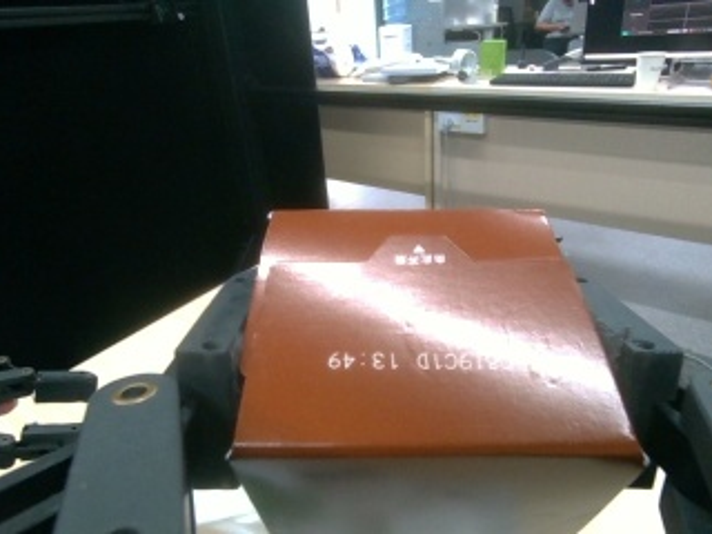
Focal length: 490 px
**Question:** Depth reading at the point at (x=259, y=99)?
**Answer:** 1.51 m

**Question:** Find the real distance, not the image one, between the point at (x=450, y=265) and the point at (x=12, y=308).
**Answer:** 1.37 m

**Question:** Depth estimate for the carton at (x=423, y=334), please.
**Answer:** 0.07 m

